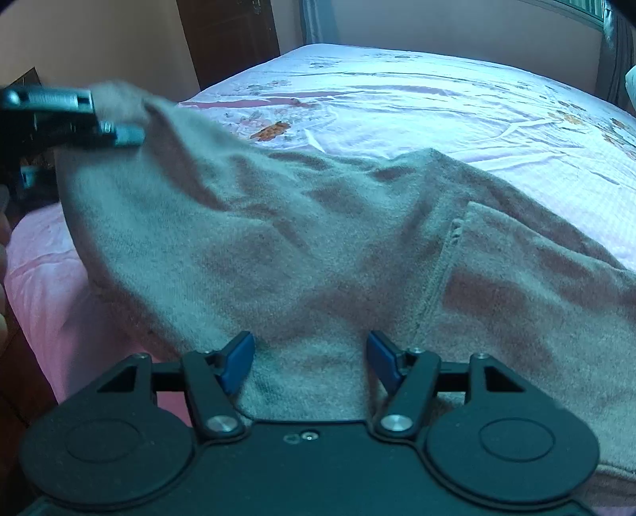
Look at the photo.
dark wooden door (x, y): x=230, y=35
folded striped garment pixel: folded striped garment not visible
